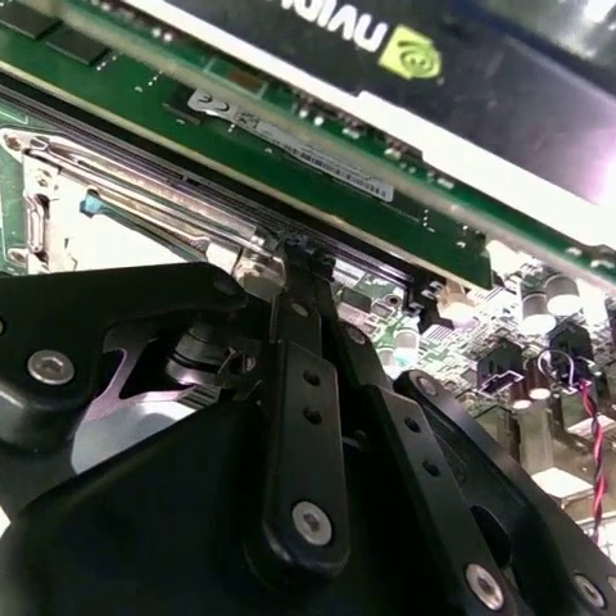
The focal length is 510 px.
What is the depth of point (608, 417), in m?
0.151
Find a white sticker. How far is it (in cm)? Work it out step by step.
Pixel: (334, 170)
Endpoints: (192, 96), (392, 194)
Size in the image = √((392 − 192)² + (194 − 96)²) = 223 px
True size ≈ 4.7 cm
Depth = focal length × true size / size in the image = 510 × 4.7 / 223 = 10.7 cm
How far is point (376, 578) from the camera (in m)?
0.067
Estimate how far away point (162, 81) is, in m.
0.107
